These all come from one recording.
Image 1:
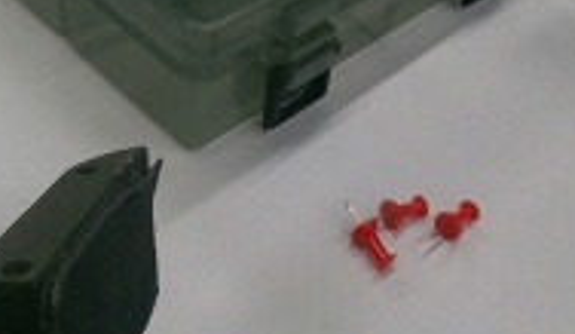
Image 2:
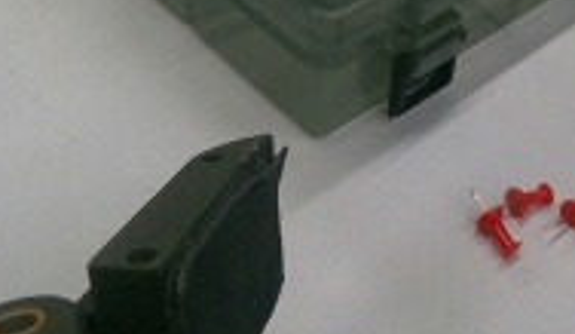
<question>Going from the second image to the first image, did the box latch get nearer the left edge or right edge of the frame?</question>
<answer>left edge</answer>
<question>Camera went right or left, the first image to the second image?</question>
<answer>left</answer>
